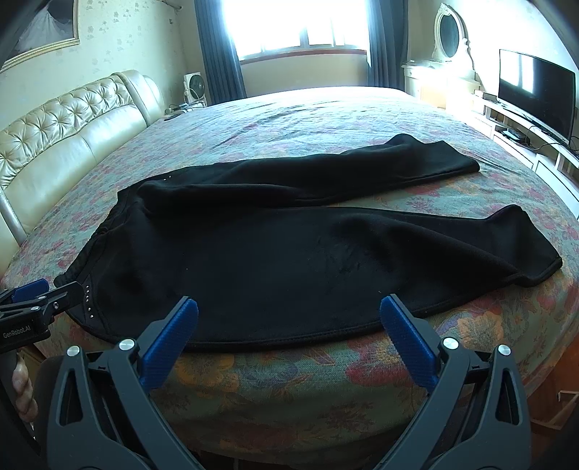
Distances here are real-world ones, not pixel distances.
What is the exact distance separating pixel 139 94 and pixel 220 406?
6.502 ft

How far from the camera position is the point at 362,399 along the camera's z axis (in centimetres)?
14.1

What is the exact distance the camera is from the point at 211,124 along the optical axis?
87.4 cm

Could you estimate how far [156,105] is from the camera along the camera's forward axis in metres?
1.424

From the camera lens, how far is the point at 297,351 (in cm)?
17.2

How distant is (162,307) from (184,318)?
15.3 cm

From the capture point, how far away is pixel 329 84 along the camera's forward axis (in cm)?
259.0

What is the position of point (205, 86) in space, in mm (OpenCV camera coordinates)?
(-1205, -2106, 2493)

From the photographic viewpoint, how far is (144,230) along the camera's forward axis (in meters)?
0.279

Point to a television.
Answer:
[536, 94]

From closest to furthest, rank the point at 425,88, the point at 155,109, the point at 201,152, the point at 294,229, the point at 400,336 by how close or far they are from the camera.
the point at 400,336 → the point at 294,229 → the point at 201,152 → the point at 155,109 → the point at 425,88

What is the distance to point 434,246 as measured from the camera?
0.204 metres

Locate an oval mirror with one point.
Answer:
[448,33]

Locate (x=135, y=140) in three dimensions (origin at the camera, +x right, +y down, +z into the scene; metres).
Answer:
(-0.962, -0.584, 1.055)

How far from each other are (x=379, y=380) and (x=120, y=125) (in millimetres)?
1749

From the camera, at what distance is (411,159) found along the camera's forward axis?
360mm

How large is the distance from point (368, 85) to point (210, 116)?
248.6cm

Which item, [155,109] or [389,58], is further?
[389,58]

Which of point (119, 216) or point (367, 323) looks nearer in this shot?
point (367, 323)
